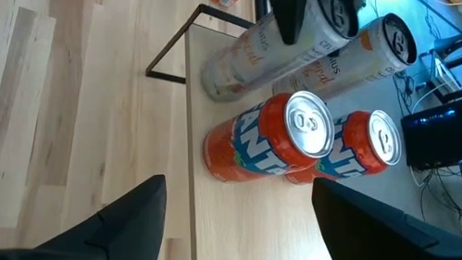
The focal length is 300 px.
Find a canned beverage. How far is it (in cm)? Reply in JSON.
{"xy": [270, 142], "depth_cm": 22.6}
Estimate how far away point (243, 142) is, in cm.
25.1
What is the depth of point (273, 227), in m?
0.34
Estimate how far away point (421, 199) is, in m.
2.50
